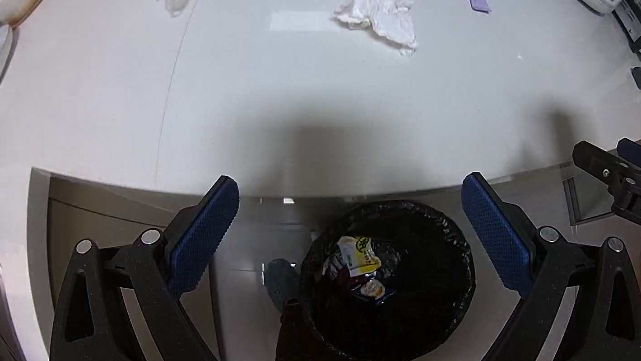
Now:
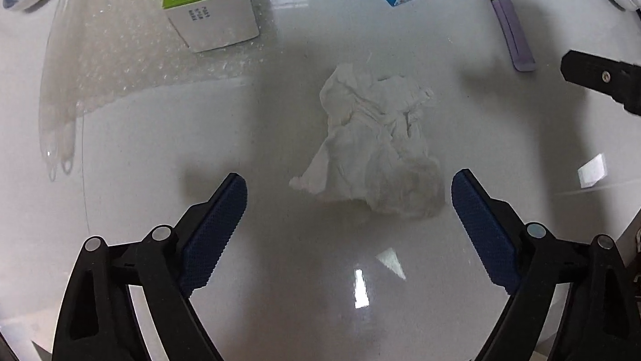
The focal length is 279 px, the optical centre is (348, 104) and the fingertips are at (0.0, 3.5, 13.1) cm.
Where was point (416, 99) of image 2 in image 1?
out of view
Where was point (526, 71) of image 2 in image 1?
[480, 10]
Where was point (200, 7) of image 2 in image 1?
out of view
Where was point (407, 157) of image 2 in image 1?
[395, 17]
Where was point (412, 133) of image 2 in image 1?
[399, 10]
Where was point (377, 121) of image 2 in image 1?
out of view
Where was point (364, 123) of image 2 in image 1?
out of view
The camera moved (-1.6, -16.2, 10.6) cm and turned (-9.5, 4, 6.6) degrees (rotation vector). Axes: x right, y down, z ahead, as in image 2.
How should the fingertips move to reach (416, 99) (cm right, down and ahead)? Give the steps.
Match in image 1: out of view, so can't triangulate
Estimated depth ≈ 16.5 cm
Right of the camera = (x − centre x) × depth / focal length = (416 − 348) × 16.5 / 279 = 4.0 cm
Down from the camera = (y − centre y) × depth / focal length = (99 − 104) × 16.5 / 279 = -0.3 cm
Offset = (right, down, depth) − fingertips = (4.0, -0.3, 16.5) − (0.0, 3.5, 13.1) = (4.0, -3.8, 3.4) cm
Is that point where the fingertips would close? no
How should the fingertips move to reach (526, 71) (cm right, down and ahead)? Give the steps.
Match in image 1: (480, 10)
Lens distortion: too large to triangulate
Estimated depth ≈ 20.0 cm
Right of the camera ≈ 15.1 cm
Down from the camera ≈ -2.7 cm
Offset = (right, down, depth) − fingertips = (15.1, -2.7, 20.0) − (0.0, 3.5, 13.1) = (15.1, -6.2, 6.9) cm
Is that point where the fingertips would close? no
